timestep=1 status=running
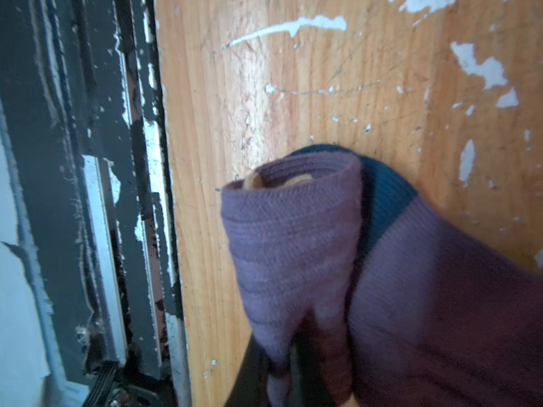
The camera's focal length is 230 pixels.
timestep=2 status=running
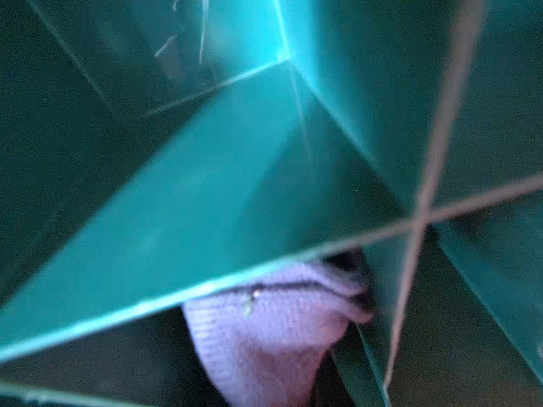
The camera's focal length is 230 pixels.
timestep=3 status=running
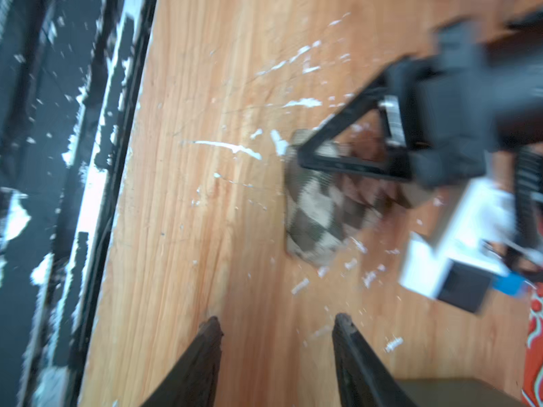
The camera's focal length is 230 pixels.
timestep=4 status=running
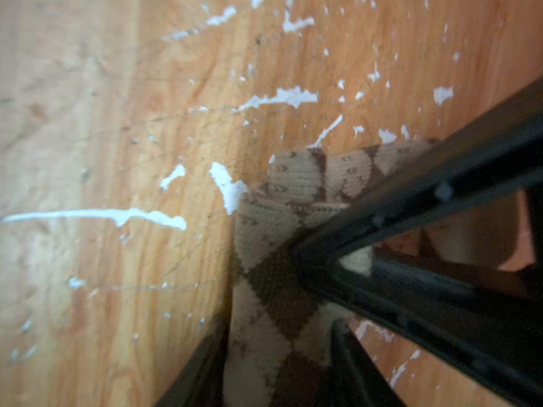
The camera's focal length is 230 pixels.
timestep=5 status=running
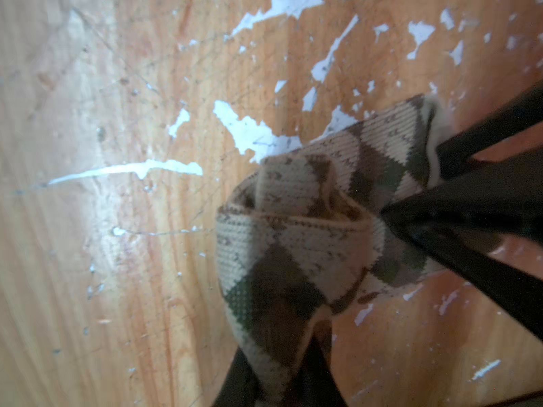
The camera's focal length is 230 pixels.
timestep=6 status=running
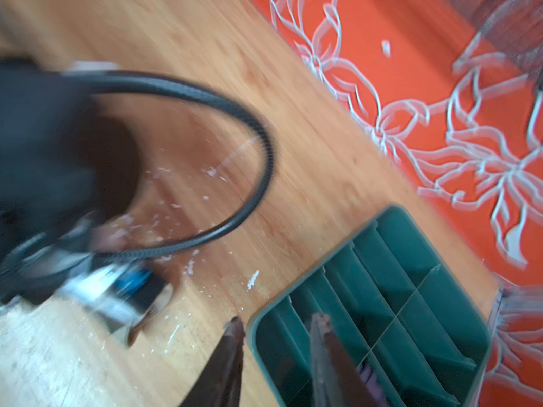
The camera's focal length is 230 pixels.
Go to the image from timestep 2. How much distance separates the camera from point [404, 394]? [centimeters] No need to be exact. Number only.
9

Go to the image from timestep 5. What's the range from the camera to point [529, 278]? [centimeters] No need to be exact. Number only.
7

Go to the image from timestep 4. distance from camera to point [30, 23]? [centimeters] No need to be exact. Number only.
7

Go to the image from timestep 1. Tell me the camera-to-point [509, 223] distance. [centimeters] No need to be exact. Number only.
9

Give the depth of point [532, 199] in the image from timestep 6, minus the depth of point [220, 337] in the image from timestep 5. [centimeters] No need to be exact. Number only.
29

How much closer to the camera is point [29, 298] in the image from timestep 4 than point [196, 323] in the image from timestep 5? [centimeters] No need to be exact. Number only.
3

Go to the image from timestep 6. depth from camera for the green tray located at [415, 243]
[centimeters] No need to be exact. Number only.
37

